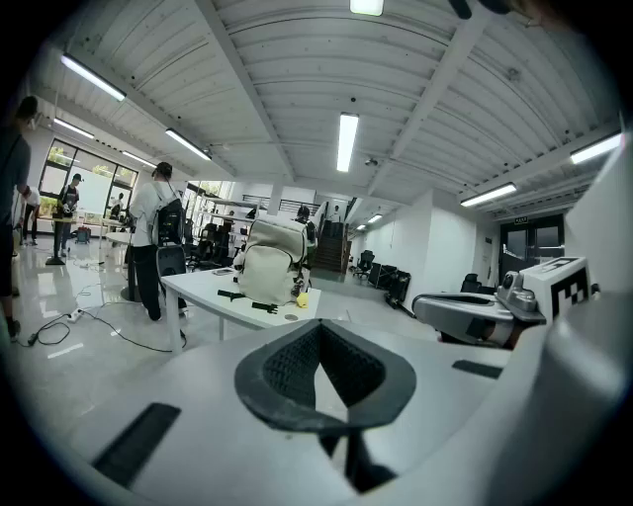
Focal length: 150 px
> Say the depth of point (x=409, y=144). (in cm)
Around 182.1 cm.
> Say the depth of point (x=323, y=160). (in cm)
Around 290.4 cm.
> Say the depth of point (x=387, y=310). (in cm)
Around 304.0 cm.
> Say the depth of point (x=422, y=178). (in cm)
Around 255.1 cm.
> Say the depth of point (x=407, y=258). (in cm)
Around 339.6 cm.
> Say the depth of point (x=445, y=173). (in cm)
Around 212.2 cm.
